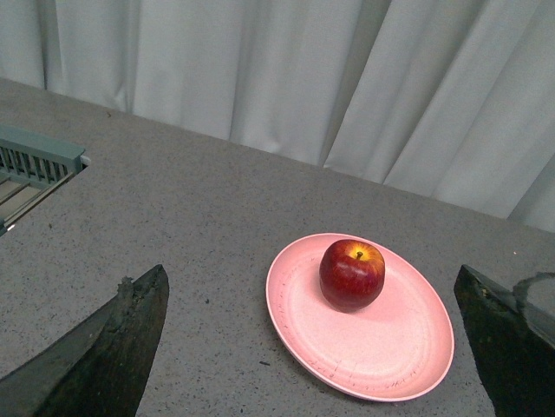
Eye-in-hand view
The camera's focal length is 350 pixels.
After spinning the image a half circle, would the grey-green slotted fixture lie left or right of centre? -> right
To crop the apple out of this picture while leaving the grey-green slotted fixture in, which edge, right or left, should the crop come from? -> right
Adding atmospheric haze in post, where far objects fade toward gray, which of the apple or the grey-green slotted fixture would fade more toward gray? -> the grey-green slotted fixture
